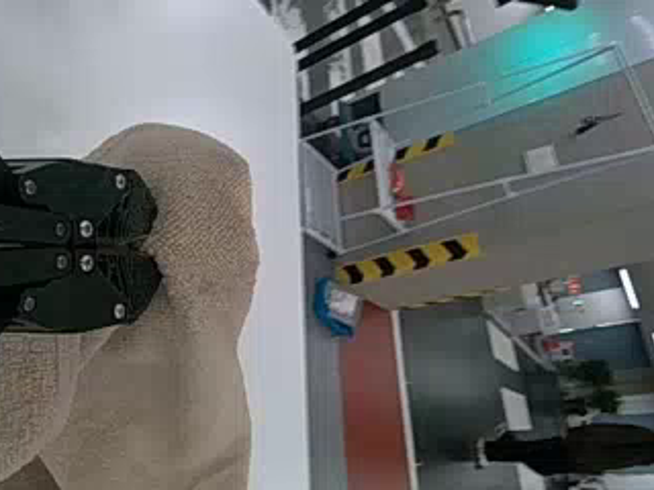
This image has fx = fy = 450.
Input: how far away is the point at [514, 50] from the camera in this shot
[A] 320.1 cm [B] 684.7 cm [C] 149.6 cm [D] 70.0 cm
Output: A
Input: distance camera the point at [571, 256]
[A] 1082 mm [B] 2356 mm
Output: B
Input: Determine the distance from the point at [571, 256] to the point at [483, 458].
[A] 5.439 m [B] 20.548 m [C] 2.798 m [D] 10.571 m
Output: C
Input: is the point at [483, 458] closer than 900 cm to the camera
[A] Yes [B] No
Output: A
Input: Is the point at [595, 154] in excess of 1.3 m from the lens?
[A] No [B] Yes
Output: B
